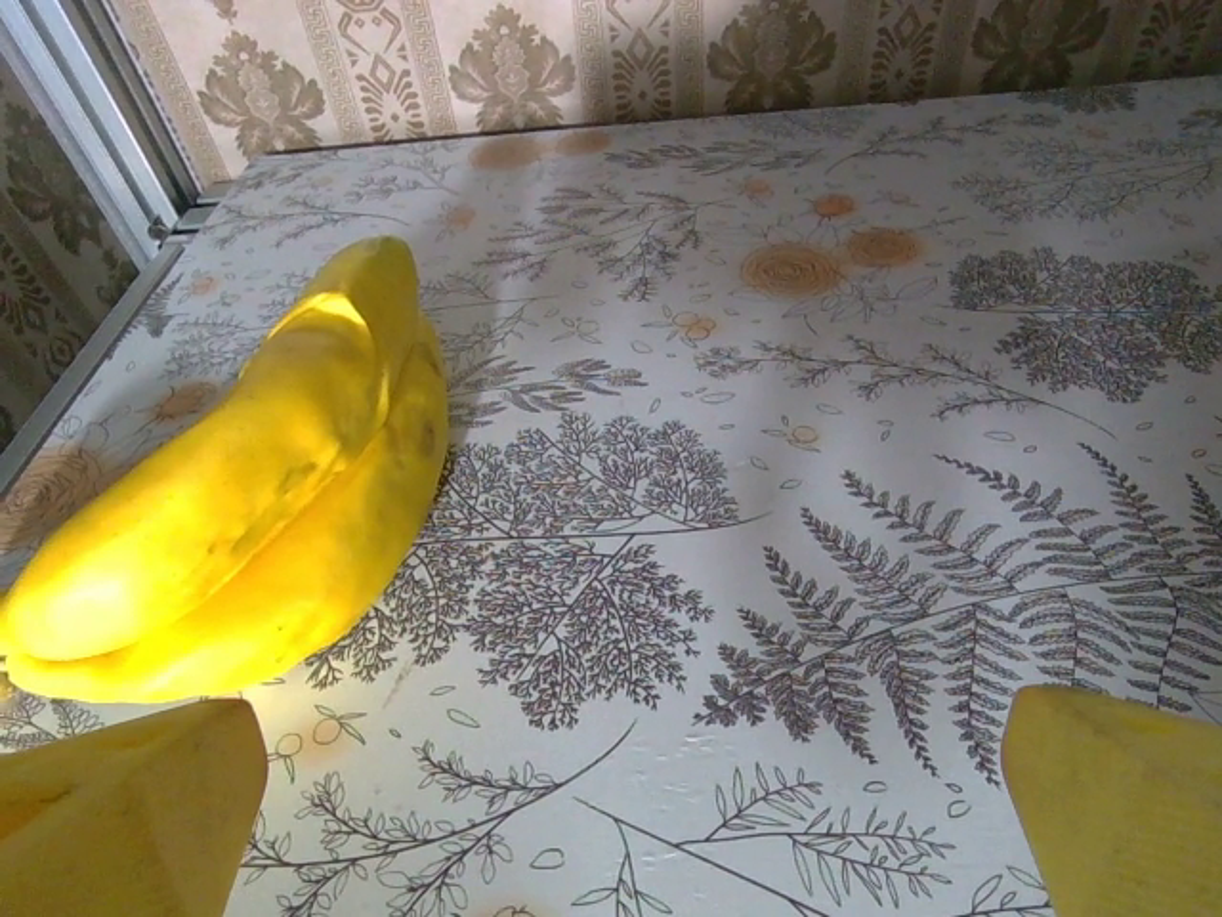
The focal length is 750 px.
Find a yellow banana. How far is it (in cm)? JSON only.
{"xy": [251, 497], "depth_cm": 16.1}
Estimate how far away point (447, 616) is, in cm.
20.0
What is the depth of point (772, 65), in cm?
40.3
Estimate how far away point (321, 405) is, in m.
0.176
